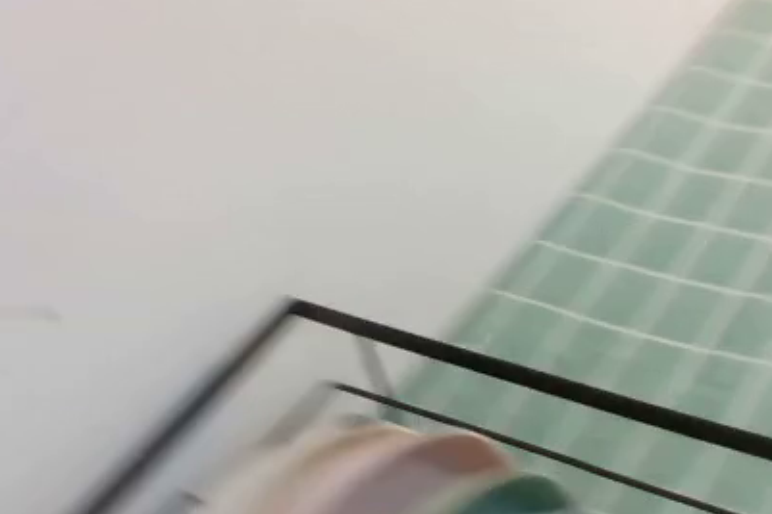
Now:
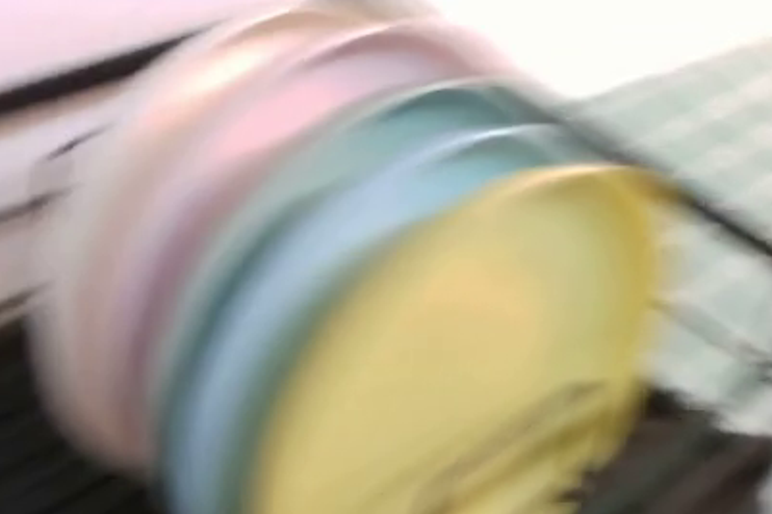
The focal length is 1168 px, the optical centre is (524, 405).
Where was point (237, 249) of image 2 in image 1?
out of view
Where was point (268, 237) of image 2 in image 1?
out of view
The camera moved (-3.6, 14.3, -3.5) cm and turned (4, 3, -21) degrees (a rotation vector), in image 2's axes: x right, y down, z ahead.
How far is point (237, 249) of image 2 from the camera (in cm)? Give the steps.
Match in image 1: out of view, so can't triangulate
Depth ≈ 34.9 cm
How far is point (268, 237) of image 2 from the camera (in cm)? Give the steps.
Match in image 1: out of view, so can't triangulate
Depth ≈ 34.8 cm
